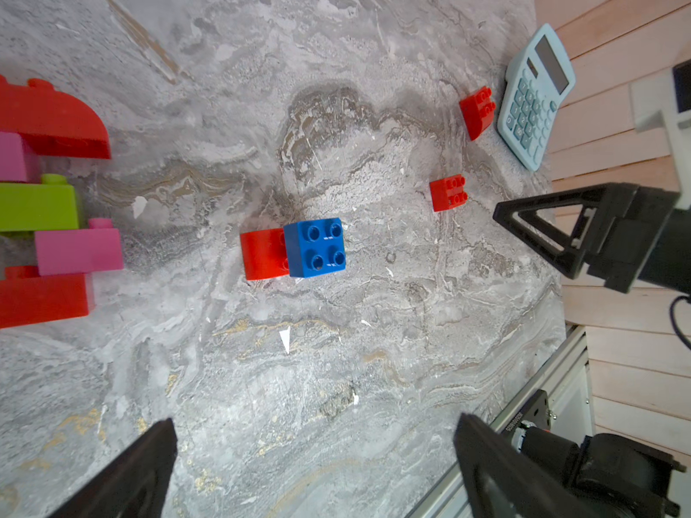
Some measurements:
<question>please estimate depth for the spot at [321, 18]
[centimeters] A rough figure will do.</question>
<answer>25 cm</answer>
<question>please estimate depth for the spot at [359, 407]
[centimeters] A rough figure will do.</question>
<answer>27 cm</answer>
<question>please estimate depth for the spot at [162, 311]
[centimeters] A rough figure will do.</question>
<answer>17 cm</answer>
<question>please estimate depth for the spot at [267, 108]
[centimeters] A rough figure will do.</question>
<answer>22 cm</answer>
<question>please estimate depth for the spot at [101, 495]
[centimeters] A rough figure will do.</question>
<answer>6 cm</answer>
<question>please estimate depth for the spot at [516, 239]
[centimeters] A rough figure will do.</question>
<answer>46 cm</answer>
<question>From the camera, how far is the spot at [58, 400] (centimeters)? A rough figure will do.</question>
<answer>14 cm</answer>
